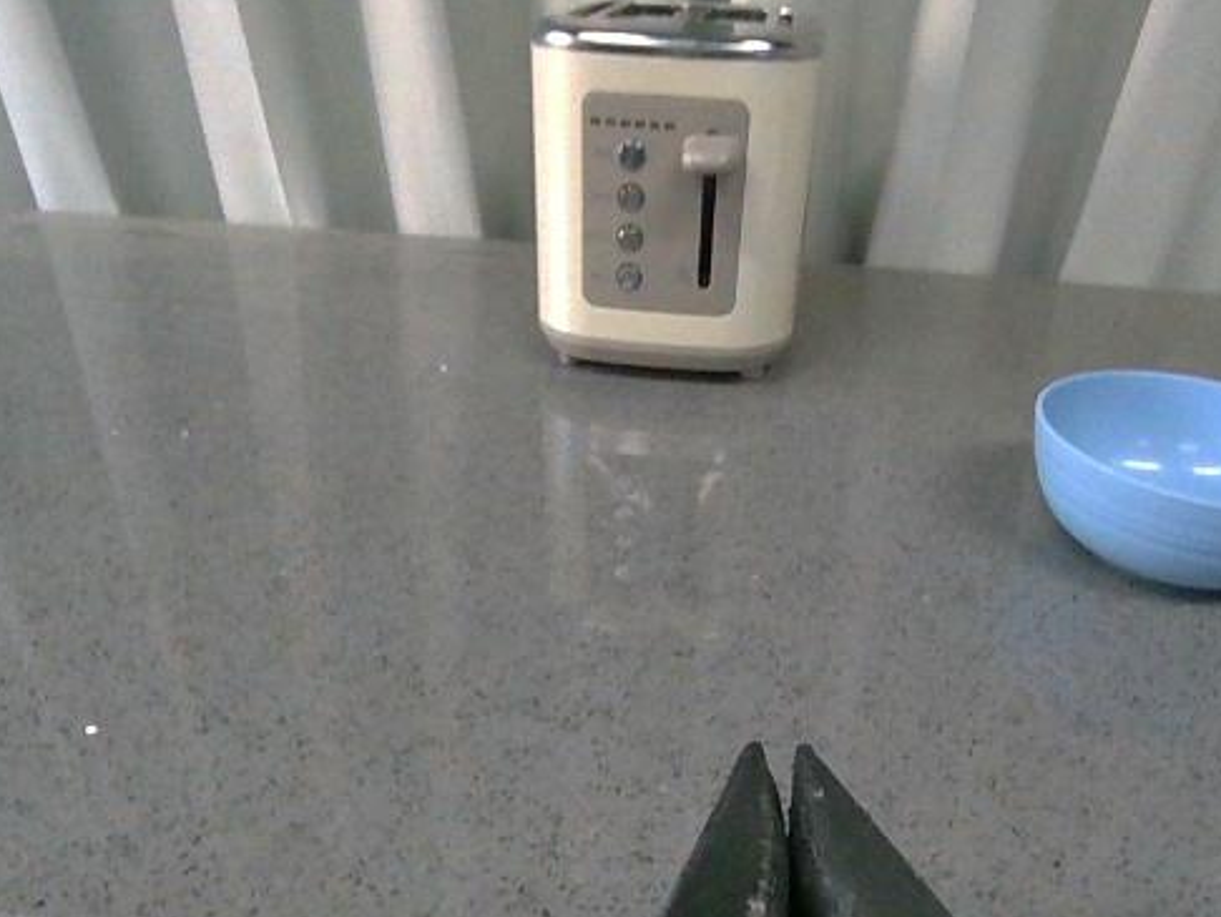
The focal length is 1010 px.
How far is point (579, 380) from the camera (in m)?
0.58
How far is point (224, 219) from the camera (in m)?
0.86
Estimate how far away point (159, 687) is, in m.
0.34
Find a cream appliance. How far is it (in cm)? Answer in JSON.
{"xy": [674, 109], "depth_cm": 49.3}
